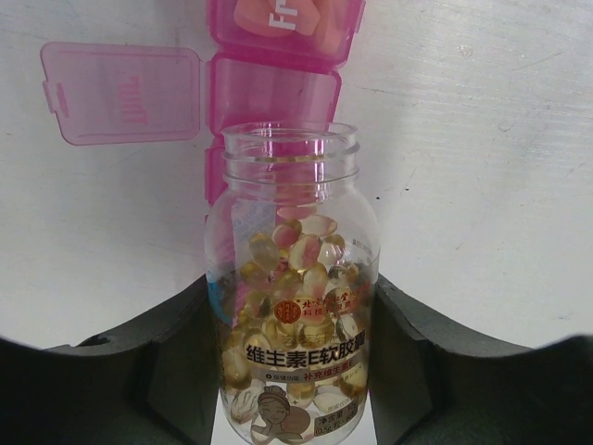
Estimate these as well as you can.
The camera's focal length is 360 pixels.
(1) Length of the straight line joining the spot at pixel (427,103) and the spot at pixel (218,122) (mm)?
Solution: I'd say 75 millimeters.
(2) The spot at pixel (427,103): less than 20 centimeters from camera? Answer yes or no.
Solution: Yes.
